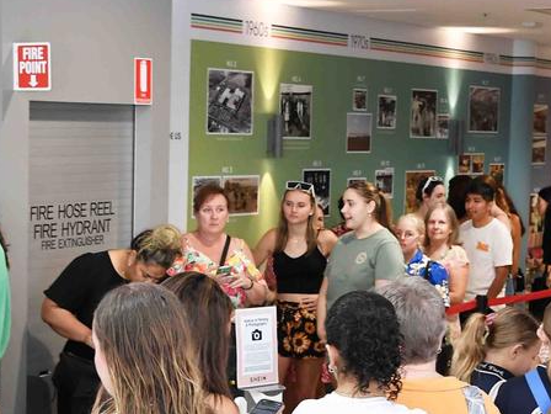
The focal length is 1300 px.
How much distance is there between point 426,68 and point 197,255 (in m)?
5.46

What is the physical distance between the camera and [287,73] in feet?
29.7

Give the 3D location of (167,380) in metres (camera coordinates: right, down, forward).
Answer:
(-0.19, 0.31, 2.29)

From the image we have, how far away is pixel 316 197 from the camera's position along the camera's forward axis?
957 cm

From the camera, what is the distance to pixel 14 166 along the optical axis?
18.8 feet

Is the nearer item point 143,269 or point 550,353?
point 550,353

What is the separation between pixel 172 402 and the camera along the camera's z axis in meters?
2.29

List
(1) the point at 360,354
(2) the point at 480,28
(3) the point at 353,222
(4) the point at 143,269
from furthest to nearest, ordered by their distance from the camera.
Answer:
(2) the point at 480,28 → (3) the point at 353,222 → (4) the point at 143,269 → (1) the point at 360,354

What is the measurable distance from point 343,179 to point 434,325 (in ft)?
22.6

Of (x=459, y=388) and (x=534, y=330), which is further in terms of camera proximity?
(x=534, y=330)

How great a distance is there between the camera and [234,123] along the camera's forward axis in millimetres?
8436

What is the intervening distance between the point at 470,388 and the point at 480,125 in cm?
924

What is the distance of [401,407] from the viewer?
270 cm

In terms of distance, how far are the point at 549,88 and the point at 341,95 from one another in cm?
428

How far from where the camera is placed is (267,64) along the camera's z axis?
8.77 m

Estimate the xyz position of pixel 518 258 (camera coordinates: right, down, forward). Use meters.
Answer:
(2.13, 0.45, 11.48)

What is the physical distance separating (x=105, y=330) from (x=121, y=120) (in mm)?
4254

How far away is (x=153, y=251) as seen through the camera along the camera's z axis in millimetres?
5003

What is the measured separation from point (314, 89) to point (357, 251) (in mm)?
3381

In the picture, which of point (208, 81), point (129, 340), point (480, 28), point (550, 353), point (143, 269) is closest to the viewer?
point (129, 340)

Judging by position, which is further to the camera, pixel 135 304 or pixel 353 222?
pixel 353 222

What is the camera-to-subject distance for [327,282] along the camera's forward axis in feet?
20.5

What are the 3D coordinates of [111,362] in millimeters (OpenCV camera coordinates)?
(-292, 277, 2297)
